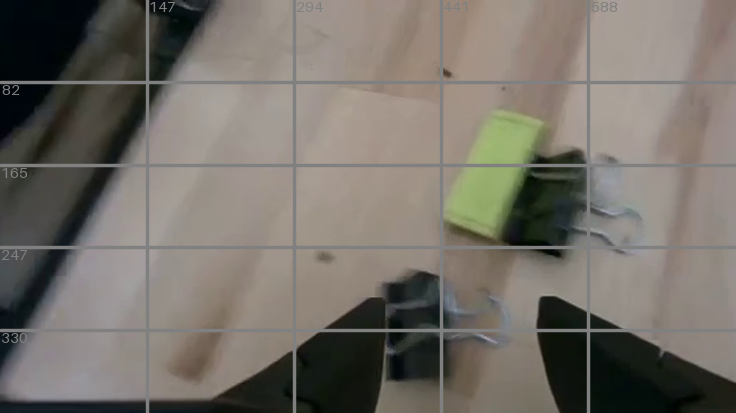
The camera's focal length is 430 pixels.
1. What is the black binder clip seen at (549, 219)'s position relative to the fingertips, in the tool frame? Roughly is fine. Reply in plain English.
The gripper-frame move from the fingertips to the black binder clip seen at (549, 219) is 31 mm to the right, 14 mm up and 36 mm forward.
